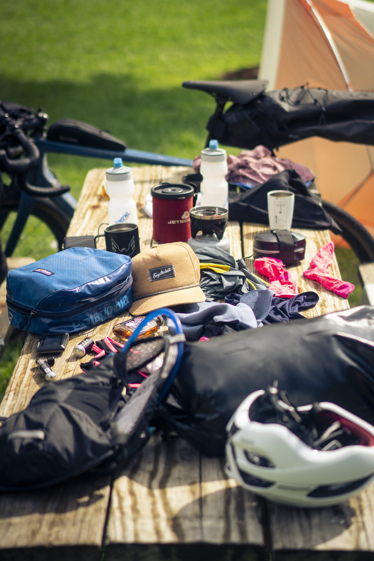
Operator: Out of the blue hydration tube @ <179, 344> and the blue patagonia packing cube @ <69, 291>, which is closer in?
A) the blue hydration tube
B) the blue patagonia packing cube
Robot: A) the blue hydration tube
